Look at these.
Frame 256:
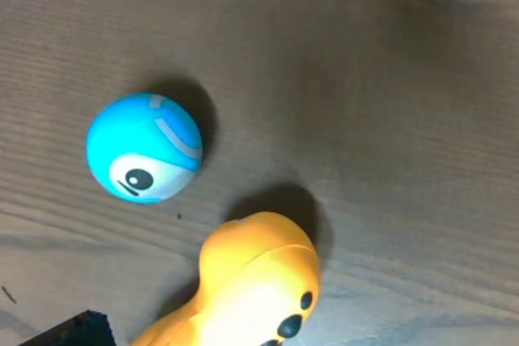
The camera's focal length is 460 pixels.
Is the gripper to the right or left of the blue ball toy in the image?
Right.

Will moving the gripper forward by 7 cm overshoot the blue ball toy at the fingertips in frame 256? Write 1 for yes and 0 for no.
0

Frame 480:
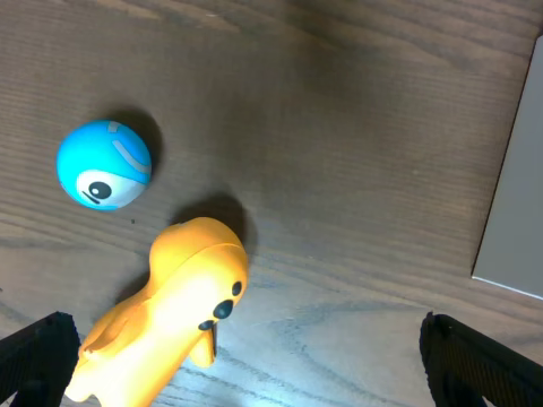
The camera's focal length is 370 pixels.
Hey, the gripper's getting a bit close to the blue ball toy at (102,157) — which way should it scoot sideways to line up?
Left.

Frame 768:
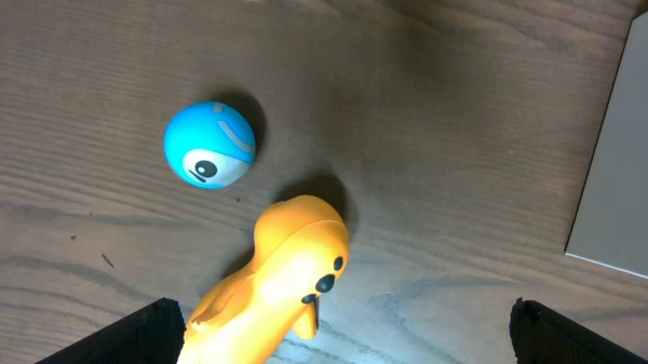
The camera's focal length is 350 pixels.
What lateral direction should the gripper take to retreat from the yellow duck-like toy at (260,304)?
Right.

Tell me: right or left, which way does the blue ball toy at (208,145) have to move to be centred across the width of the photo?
Right.

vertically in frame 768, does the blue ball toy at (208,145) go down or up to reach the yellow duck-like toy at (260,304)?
Down.

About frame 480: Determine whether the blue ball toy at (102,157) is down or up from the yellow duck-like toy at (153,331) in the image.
Up.

